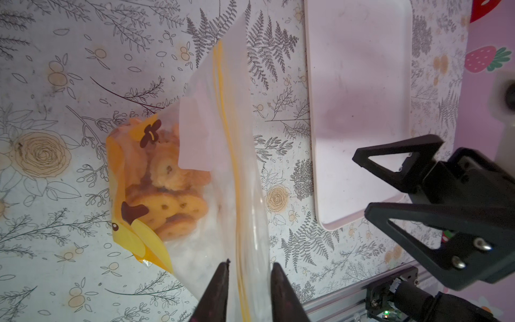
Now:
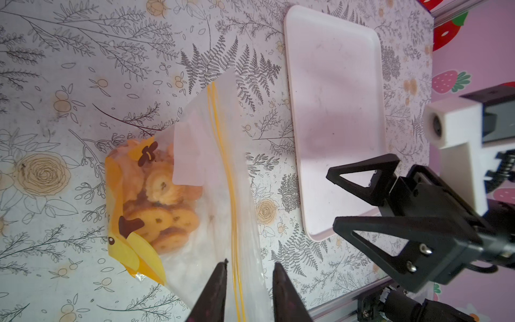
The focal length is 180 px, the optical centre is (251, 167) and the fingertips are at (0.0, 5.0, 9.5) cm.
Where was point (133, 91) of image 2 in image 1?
[134, 64]
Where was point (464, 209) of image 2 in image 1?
out of view
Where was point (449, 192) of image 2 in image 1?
[510, 180]
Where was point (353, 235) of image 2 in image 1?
[389, 223]
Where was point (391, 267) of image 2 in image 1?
[432, 261]
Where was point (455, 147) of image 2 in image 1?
out of view
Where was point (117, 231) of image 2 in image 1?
[121, 217]
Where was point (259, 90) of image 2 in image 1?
[274, 64]
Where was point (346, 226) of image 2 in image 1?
[382, 213]
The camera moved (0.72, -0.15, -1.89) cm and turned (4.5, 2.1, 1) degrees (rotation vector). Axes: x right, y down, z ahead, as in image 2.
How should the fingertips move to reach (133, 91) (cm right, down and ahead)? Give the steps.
Match in image 1: (134, 64)
Lens distortion: small
Without the rotation = (134, 64) rotated by (-4.5, -2.1, -1) degrees = (128, 82)
Parallax in y = 82 − 91 = -9 px, too small to triangulate
Estimated depth ≈ 20.7 cm
Right of the camera ≈ -13.6 cm
Down from the camera ≈ -8.1 cm
Offset = (right, down, depth) − fingertips = (-13.6, -8.1, 20.7) − (0.0, 5.0, 9.5) = (-13.6, -13.1, 11.2) cm
Is that point where the fingertips would close? no
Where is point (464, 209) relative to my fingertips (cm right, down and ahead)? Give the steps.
Match in image 1: out of view, so can't triangulate
Estimated depth ≈ 13.6 cm
Right of the camera ≈ 16.2 cm
Down from the camera ≈ 3.0 cm
Offset = (right, down, depth) − fingertips = (16.2, 3.0, 13.6) − (0.0, 5.0, 9.5) = (16.2, -2.0, 4.1) cm
Is that point where the fingertips would close? no
